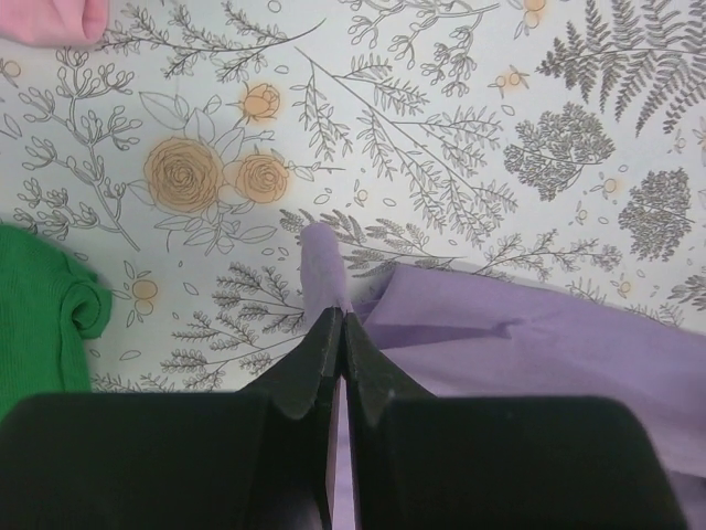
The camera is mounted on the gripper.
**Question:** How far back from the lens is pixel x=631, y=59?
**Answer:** 10.3 inches

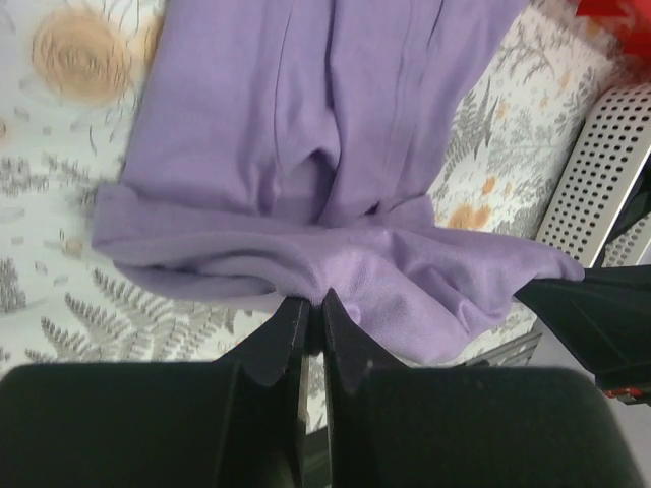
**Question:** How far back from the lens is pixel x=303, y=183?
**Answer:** 10.7 inches

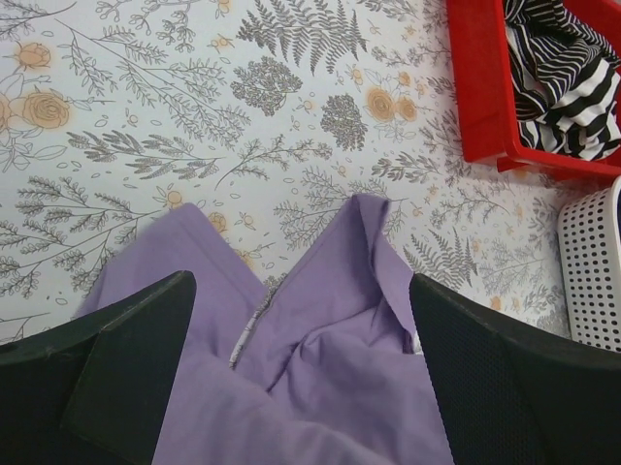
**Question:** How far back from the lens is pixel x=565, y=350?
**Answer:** 2.9 inches

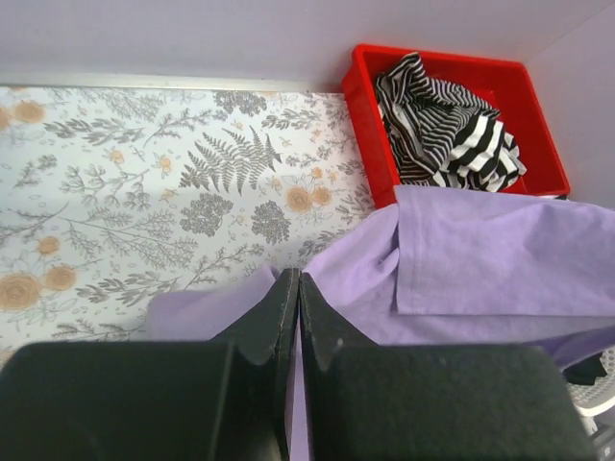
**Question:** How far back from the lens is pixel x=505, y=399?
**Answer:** 1.2 inches

